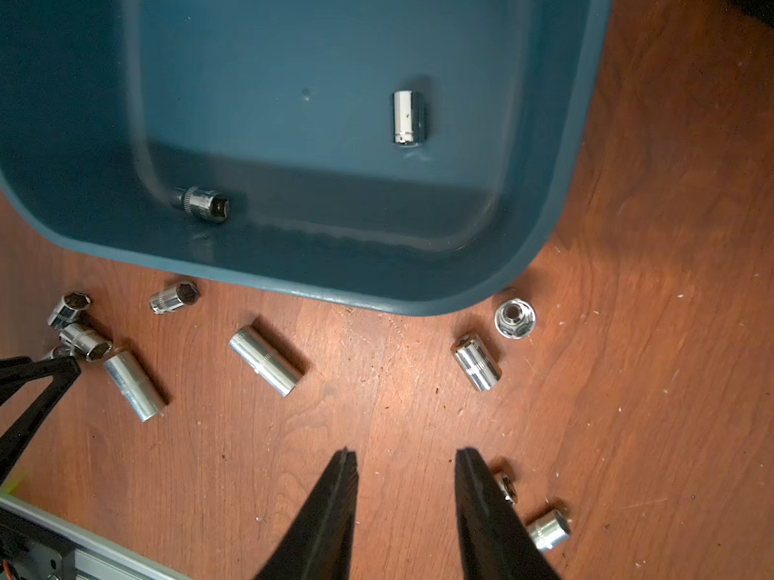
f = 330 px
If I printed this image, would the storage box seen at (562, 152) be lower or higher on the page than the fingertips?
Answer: higher
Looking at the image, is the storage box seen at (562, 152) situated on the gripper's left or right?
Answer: right
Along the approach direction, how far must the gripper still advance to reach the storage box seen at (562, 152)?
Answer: about 4.2 cm
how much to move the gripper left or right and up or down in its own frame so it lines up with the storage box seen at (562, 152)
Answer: 4.4 cm to the right; 7.8 cm up
